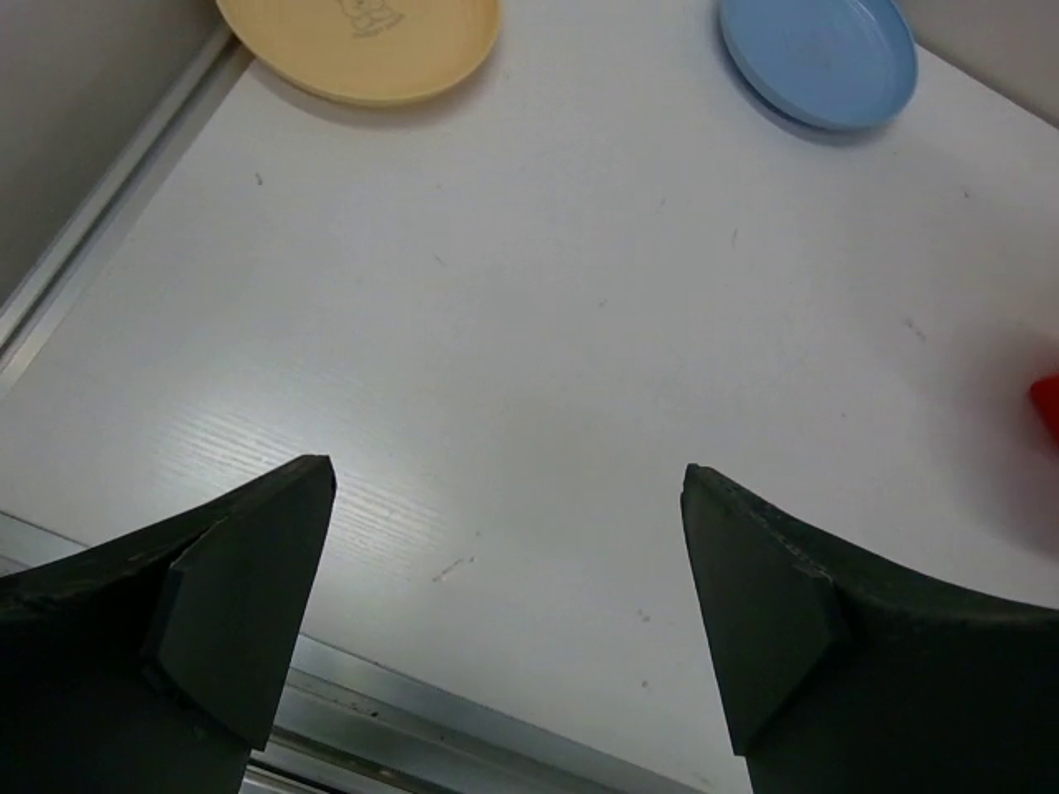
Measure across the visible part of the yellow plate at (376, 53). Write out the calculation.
Real size ~ 15.8 cm
Opposite edges: (255, 52), (487, 52)
Size in pixels = 487 - 255 = 232 px
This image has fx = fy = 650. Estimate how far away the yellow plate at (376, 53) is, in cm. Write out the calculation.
Depth = focal length * real size / size in pixels = 650 * 15.8 / 232 = 44.3 cm
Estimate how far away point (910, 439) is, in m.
0.500
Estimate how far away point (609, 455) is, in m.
0.431
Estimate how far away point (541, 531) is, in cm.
40.6
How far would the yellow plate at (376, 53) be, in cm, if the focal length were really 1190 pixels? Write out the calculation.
Depth = focal length * real size / size in pixels = 1190 * 15.8 / 232 = 81.0 cm
